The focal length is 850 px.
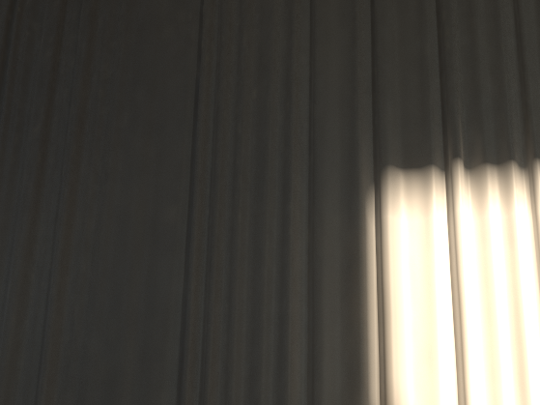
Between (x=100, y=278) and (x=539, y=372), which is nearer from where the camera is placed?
(x=539, y=372)

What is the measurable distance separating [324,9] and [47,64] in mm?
2516

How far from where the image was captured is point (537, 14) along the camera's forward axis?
7348 mm

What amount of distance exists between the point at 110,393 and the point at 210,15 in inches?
136

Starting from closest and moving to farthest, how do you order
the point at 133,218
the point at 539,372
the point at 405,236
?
the point at 539,372
the point at 405,236
the point at 133,218

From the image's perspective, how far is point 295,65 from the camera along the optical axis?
7515 mm

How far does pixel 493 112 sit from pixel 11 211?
417 cm

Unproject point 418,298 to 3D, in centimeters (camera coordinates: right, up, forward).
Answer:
(115, -74, 649)

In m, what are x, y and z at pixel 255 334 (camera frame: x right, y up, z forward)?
(-0.11, -1.03, 6.59)

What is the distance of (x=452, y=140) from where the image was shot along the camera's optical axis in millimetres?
6914

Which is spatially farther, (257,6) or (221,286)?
(257,6)

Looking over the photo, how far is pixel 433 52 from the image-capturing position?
7381 millimetres

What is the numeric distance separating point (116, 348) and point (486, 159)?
3.33 metres

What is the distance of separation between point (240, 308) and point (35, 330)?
1691 mm

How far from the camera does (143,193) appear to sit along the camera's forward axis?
24.0 ft

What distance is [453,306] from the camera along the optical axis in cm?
644

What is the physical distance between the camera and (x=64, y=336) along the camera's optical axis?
22.7 ft

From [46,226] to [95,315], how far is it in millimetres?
961

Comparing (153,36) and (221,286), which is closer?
(221,286)

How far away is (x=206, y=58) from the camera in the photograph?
7.70 metres

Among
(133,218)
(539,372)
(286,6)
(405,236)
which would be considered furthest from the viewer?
(286,6)

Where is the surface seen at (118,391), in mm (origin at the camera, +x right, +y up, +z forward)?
(-1177, -1472, 6595)

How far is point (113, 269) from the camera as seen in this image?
707 centimetres
